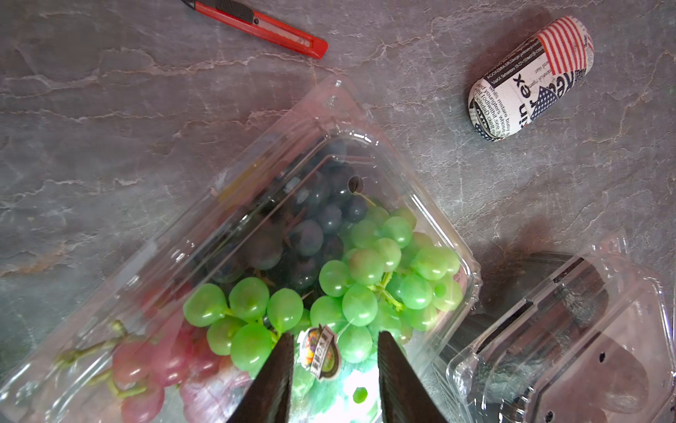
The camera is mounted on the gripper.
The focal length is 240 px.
Operator: After a quarter turn clockwise of the image, which of the round sticker near x=319, y=353 or the grape punnet near x=329, y=256 lies closer to the right edge?
Robot: the grape punnet
Operator: Reading the photo row by row from the top, which of the round sticker near x=319, y=353 or the grape punnet near x=329, y=256 would you reach first?
Robot: the grape punnet
